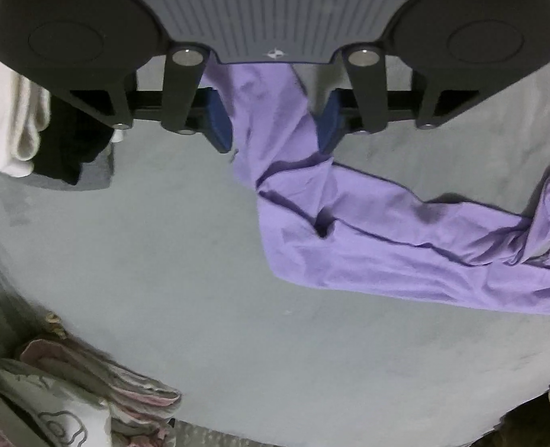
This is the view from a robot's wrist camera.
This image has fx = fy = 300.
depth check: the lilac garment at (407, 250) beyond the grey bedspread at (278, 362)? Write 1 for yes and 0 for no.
0
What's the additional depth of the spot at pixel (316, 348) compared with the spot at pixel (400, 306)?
The spot at pixel (316, 348) is farther by 8.4 cm.
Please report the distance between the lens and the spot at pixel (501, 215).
The camera is 18.5 cm from the spot at pixel (501, 215).
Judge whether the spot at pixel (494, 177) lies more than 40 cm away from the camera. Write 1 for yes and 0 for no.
0
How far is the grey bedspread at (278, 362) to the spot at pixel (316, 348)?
It's about 8.2 cm.
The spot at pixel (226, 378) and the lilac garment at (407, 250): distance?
Just about 43.9 cm.
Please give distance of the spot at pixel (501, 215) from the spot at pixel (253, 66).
I get 20.9 cm.
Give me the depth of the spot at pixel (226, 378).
Maybe 50.7 cm.
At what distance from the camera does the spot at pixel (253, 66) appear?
Estimated at 15.8 cm.
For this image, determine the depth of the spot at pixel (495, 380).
Looks like 39.2 cm.
